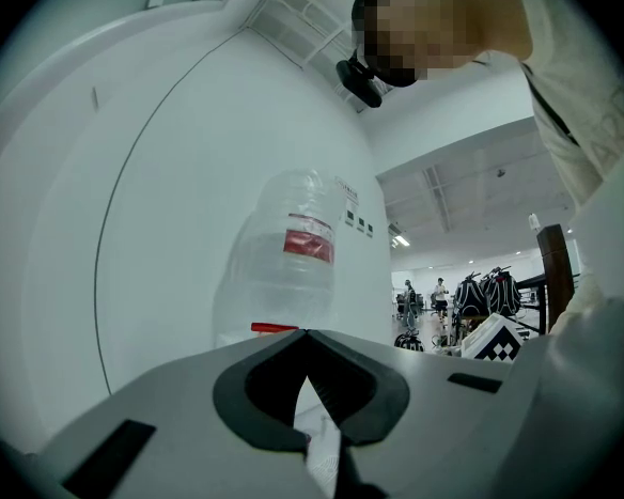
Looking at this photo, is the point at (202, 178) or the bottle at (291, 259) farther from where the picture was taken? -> point at (202, 178)
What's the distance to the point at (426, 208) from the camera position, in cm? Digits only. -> 394.1
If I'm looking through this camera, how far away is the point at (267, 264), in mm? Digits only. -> 382
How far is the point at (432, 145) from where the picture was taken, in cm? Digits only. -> 116.5
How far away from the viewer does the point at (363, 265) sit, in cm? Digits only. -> 106.0
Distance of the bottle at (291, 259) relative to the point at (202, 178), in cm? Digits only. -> 40.1
